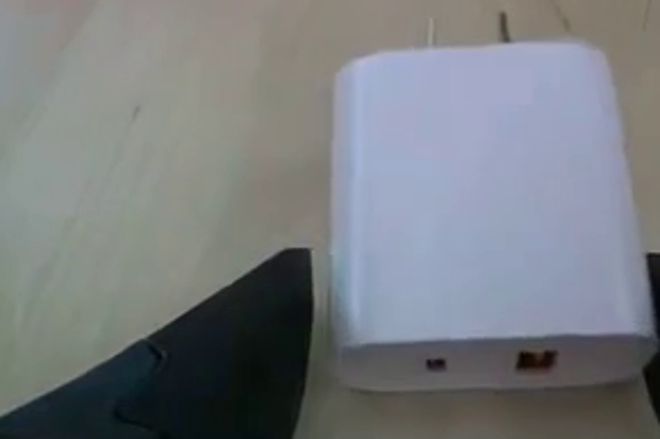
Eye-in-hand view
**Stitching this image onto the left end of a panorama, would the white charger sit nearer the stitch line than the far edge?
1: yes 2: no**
1

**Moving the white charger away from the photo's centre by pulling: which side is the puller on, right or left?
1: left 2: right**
2

